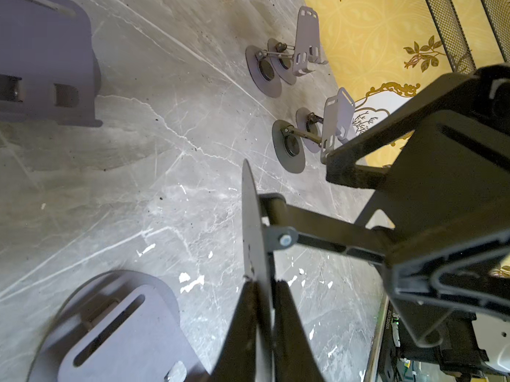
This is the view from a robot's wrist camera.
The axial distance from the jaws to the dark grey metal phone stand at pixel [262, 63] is 34.5 cm.
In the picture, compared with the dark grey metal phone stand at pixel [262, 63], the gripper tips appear lower.
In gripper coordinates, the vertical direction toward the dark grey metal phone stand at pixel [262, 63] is up.
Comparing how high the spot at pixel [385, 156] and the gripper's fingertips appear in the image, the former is higher.
